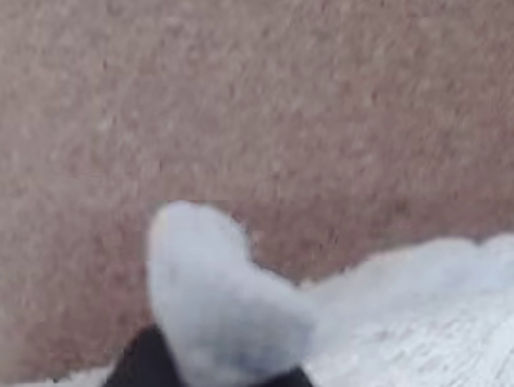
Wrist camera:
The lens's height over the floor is 18.0cm.
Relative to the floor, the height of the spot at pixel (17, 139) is 0.0cm.
